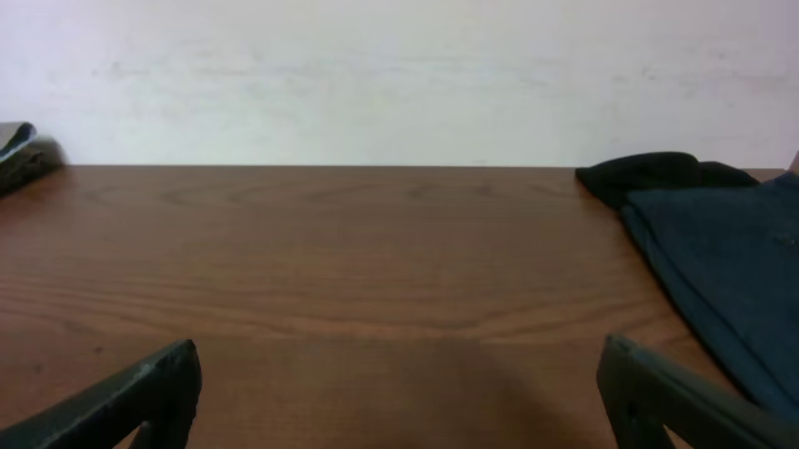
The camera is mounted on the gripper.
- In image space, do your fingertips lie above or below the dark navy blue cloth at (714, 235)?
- The fingertips appear below the dark navy blue cloth at (714, 235) in the image.
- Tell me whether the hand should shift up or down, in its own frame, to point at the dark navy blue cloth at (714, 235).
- It's down in the gripper's frame.
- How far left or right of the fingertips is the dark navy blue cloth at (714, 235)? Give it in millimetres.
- My estimate is 299 millimetres right.
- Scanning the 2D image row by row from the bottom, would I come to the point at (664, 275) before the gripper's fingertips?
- No.
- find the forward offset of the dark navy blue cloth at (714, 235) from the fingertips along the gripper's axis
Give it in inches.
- 10.6 inches or so.
